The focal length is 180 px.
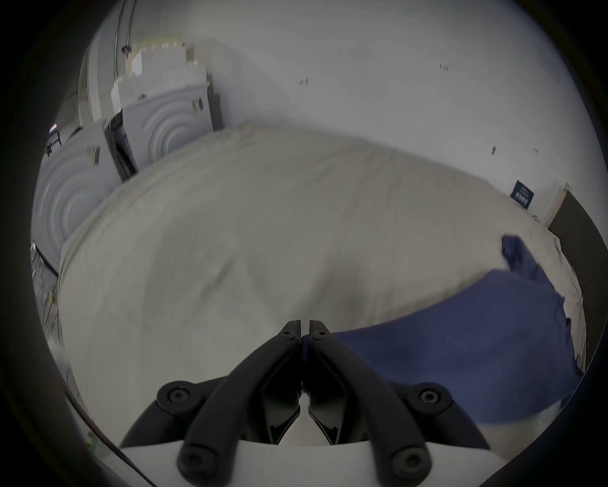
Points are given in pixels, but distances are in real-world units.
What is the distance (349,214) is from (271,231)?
0.410 ft

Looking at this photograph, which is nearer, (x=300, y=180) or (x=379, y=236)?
(x=379, y=236)

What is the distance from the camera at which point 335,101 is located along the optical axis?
0.69m

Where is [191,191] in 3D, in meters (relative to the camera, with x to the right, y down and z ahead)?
(-0.251, -0.116, 0.338)

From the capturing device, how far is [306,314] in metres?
0.17

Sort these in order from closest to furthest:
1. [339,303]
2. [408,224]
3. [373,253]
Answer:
[339,303] < [373,253] < [408,224]

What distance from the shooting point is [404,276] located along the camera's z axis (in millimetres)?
202

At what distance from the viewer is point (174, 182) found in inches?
15.02

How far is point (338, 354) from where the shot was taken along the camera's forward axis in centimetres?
7.0

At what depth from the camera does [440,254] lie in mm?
226

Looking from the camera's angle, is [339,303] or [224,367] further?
[339,303]

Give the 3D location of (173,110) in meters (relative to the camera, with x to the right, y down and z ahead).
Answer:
(-0.703, -0.715, 0.605)

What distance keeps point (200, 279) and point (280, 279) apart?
10.1cm

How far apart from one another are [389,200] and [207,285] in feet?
1.10

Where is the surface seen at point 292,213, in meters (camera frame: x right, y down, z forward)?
(-0.019, -0.049, 0.281)

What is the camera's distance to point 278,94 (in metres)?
0.75

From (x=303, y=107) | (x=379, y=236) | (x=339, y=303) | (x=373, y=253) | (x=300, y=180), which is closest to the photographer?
(x=339, y=303)

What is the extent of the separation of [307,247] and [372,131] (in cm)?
79.7

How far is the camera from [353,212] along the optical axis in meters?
0.28

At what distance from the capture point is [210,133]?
0.77 metres

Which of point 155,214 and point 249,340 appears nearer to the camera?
point 249,340

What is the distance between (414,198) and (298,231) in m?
0.27

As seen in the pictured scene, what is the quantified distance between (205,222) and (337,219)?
0.21 m
